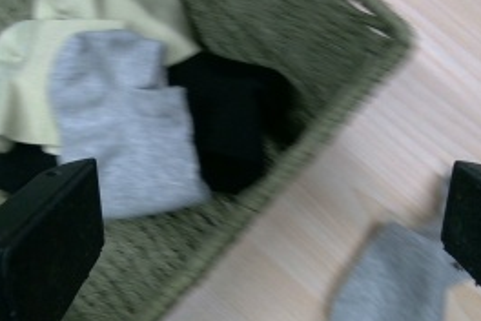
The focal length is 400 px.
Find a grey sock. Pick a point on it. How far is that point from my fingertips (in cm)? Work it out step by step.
Where the fingertips would meet: at (269, 176), depth ~ 11.2 cm
Grey sock: at (124, 121), depth ~ 21.1 cm
Forward = object depth - fingertip depth = 21.1 - 11.2 = 9.9 cm
Right of the fingertips ~ -6.9 cm
Down from the fingertips ~ -2.3 cm
Total distance = sqrt(forward**2 + right**2 + down**2) = sqrt(9.9**2 + (-6.9)**2 + (-2.3)**2) = 12.3 cm
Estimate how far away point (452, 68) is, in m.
0.262
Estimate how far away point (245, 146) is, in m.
0.217
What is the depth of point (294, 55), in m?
0.232
